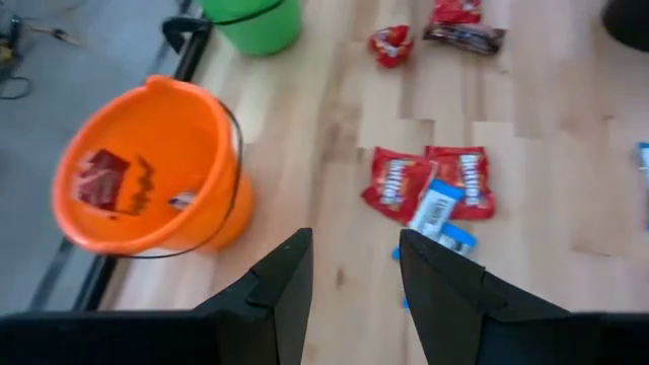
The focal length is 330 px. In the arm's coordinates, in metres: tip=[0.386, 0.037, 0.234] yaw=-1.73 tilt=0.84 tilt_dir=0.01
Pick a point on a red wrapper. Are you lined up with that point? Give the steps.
Red wrapper: at (99, 180)
Spot straight below the gripper: (385, 316)
Offset right in the picture ~ -0.267 m
Offset up in the picture ~ 0.120 m
Picture right, in the arm's axes = (cos(yaw), sin(yaw)) = (cos(-1.73), sin(-1.73)) = (-0.159, -0.987)
Picture up, in the arm's axes = (-sin(yaw), cos(yaw)) = (0.987, -0.159)
Move = offset right * picture right + offset up * picture up = -0.267 * (-0.159, -0.987) + 0.120 * (0.987, -0.159) = (0.161, 0.244) m
New position = tip + move = (0.386, 0.037) + (0.161, 0.244) = (0.547, 0.281) m
Distance to move = sqrt(0.161**2 + 0.244**2) = 0.292 m
Lined up (within 0.02 m)? 0.292 >= 0.02, so no
